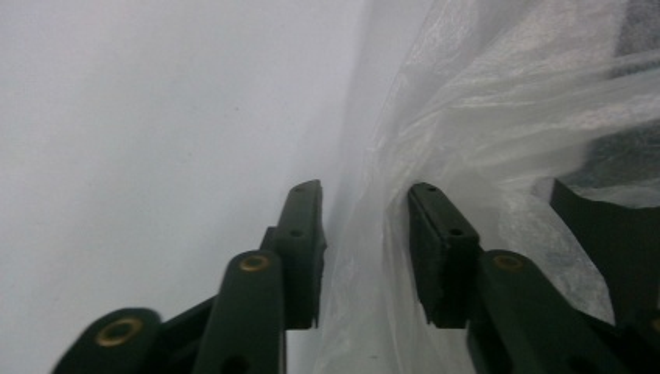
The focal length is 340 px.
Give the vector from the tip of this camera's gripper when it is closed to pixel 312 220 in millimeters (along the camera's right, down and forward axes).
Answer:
(-14, 1, -31)

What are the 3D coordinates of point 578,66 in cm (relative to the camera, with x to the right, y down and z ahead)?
(9.7, -4.7, 13.0)

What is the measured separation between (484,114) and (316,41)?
0.085 m

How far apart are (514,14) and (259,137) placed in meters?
0.118

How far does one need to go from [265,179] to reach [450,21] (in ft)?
0.342

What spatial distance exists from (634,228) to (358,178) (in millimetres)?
89

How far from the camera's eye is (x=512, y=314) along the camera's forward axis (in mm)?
55

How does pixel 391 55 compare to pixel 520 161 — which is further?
pixel 391 55

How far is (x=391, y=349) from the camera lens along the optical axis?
0.342 feet

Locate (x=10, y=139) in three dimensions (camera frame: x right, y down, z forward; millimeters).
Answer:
(-142, -21, 148)

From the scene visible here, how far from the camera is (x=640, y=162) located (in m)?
0.117

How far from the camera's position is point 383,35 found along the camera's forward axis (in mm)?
160

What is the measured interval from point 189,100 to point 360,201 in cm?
9.2

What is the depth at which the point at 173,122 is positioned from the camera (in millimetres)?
150

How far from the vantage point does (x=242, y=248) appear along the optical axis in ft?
0.447

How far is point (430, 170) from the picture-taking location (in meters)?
0.119

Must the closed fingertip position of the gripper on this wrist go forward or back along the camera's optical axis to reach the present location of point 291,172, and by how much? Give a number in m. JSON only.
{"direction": "forward", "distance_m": 0.030}

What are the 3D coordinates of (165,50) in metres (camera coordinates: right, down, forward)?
(-0.078, -0.065, 0.159)

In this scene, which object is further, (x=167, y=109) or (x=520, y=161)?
(x=167, y=109)

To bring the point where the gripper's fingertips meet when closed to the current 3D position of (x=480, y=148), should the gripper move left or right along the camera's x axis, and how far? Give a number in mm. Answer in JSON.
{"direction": "right", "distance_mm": 44}

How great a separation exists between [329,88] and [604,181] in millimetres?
112

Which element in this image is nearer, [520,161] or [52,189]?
[520,161]

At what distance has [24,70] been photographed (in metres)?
0.157

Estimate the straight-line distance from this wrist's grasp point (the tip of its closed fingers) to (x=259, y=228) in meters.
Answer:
0.047

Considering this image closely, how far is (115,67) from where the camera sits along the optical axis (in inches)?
6.18
